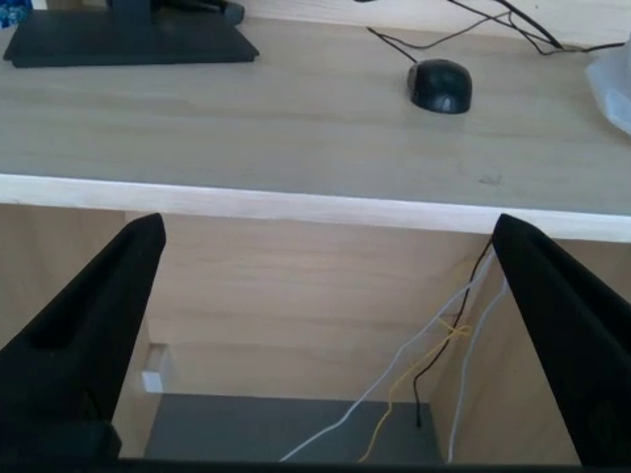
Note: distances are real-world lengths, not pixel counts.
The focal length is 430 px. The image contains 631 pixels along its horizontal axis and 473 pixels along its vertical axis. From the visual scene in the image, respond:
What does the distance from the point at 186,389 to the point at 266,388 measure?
0.220 m

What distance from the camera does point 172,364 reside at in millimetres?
1061

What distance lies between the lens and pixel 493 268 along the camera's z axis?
0.845 m

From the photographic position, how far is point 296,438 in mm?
1058

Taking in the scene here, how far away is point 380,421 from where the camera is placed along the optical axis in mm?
1100

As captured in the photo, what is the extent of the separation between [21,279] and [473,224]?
47.9cm

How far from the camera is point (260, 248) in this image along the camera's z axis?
830mm

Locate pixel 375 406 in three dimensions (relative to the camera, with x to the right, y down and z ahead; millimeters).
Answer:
(154, 451, 1121)

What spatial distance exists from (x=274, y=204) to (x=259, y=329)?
0.792m

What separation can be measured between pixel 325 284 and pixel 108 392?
81.2 cm

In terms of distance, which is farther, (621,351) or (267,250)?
(267,250)

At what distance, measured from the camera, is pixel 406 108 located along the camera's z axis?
1.180 ft

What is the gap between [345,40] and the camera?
50.6 cm

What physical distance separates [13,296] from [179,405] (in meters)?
0.743

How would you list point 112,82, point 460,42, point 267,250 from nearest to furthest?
point 112,82, point 460,42, point 267,250

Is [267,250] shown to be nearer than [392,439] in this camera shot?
Yes

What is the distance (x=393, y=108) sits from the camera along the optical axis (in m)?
0.357

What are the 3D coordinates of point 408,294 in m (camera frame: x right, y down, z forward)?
(0.194, 0.126, 0.918)

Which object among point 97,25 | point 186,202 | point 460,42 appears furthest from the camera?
point 460,42

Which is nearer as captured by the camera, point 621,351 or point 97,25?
point 621,351

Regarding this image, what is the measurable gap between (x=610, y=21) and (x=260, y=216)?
2.285 feet

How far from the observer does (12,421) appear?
0.062 metres

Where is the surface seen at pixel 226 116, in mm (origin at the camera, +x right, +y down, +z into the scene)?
(-67, -89, 312)
